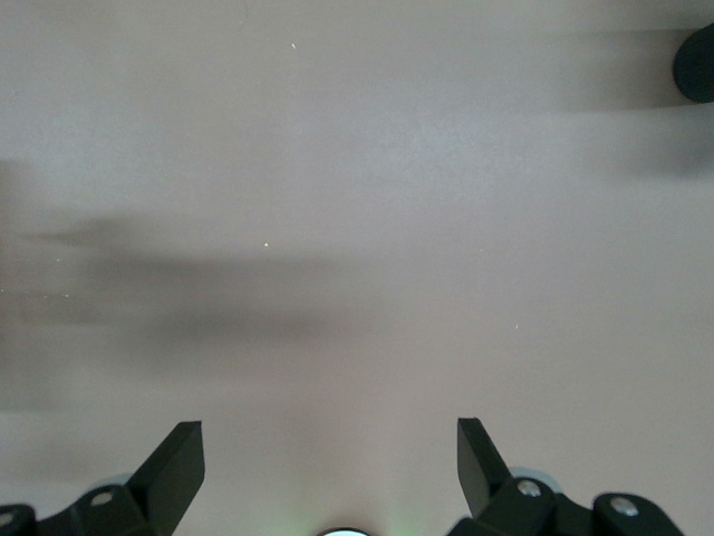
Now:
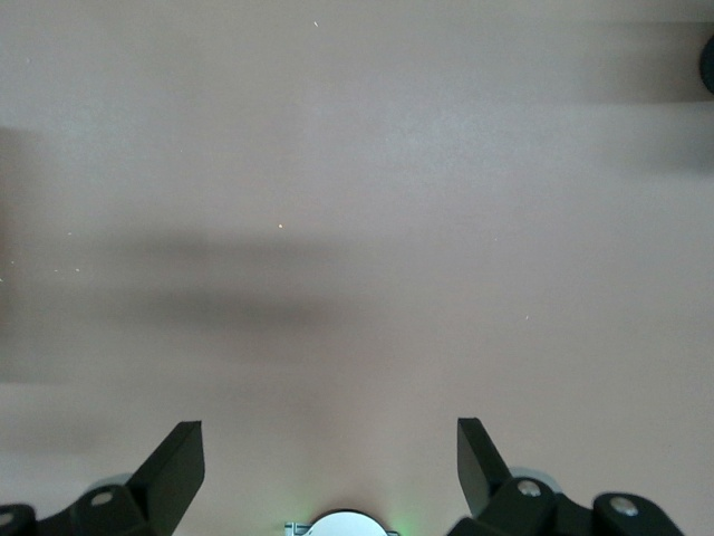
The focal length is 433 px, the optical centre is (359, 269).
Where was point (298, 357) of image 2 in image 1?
[289, 375]
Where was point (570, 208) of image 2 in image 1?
[554, 215]
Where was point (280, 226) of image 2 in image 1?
[266, 244]
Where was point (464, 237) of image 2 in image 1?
[450, 248]
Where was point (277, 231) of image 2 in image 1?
[263, 250]
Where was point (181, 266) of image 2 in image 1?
[169, 288]
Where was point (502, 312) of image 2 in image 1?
[491, 321]
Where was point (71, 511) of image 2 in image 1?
on the gripper
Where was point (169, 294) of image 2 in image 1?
[158, 316]
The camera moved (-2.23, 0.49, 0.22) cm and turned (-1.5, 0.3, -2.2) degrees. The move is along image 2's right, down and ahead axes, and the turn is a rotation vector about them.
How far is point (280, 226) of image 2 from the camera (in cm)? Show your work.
Match in image 1: (266, 244)
Lens distortion: small
Corrected for the turn = (266, 244) rotated by (1.5, -0.3, 2.2) degrees = (265, 229)
Parallax in x = 265 - 280 = -15 px
Pixels from centre = 265 - 359 = -94 px
Depth = (focal length × move right - pixels from centre × move ahead) / parallax = (433 × (-2.23) - (-94) × 0.22) / (-15) = (-965.59 - (-20.68)) / (-15) = -944.91 / (-15) = 63.0 cm
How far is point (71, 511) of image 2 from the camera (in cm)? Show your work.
Match in image 1: it moves with the camera, so can't triangulate
Depth by eye ≈ 10.2 cm
